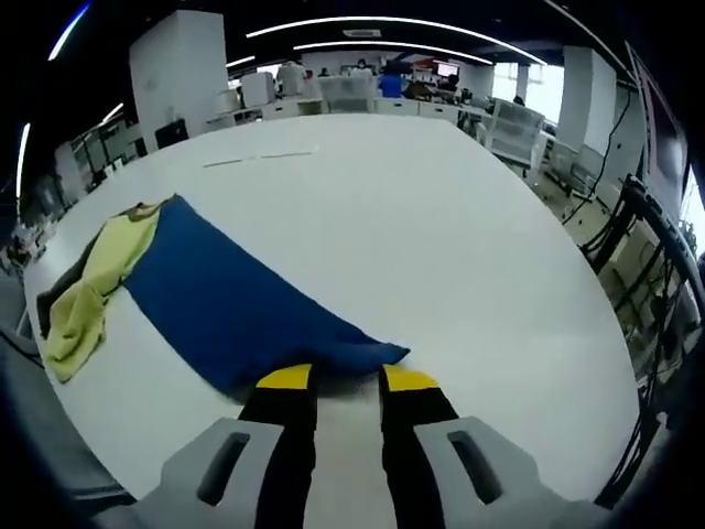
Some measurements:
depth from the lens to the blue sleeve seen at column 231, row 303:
6.6 inches.
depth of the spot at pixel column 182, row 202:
12.1 inches.
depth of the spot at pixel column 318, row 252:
8.4 inches.
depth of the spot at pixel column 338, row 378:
5.1 inches.
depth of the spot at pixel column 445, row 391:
4.7 inches.
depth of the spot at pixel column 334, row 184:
12.4 inches.
